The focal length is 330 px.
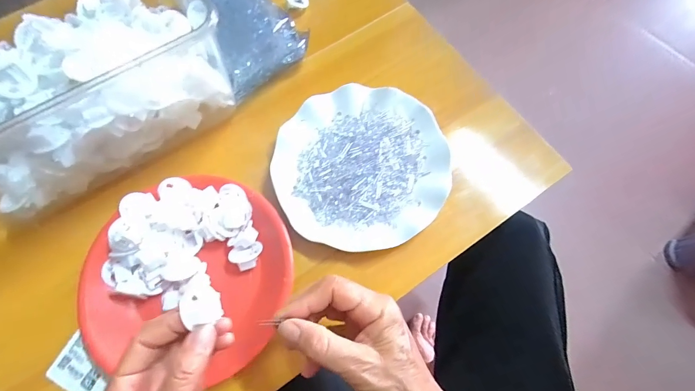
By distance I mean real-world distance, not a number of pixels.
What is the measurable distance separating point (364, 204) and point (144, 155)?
243mm

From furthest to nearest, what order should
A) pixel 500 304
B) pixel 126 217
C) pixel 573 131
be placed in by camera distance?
pixel 573 131 > pixel 500 304 > pixel 126 217

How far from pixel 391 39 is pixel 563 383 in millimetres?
472

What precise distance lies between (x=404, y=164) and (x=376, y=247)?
0.094m

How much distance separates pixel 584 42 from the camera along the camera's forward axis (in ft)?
3.504

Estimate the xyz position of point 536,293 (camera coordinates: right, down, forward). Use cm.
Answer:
(24.1, 12.5, 42.6)

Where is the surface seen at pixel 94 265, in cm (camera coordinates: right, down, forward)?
(-24.0, 6.6, 31.7)

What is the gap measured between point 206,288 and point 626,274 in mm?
1059

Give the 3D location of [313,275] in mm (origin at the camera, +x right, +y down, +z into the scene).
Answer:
(-35, 81, 338)

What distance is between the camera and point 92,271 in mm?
315

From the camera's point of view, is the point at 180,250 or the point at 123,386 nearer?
the point at 123,386

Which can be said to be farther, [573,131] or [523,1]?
[523,1]

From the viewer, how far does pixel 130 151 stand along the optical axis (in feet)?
1.132

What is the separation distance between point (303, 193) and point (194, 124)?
144 millimetres

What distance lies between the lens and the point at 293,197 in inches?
13.60

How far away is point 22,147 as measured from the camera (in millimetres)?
302

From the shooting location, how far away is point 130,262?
31.4cm

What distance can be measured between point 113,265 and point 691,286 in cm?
113.4

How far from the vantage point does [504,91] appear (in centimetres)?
148.3

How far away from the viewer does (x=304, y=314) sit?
23.0cm

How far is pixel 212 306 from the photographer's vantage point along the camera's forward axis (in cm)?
32.2

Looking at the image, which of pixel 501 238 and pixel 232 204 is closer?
pixel 232 204

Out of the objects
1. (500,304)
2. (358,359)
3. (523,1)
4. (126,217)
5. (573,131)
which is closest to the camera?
(358,359)
